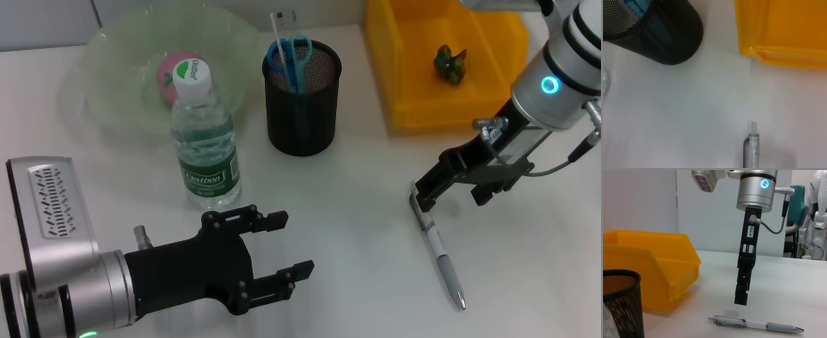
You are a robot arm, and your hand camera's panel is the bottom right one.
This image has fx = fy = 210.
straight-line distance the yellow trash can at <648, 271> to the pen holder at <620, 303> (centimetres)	12.2
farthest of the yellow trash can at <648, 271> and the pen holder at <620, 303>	yellow trash can
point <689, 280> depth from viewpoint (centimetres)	42.3
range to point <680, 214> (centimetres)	80.7
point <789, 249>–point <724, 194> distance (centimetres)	174.5
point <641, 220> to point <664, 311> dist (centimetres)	31.9
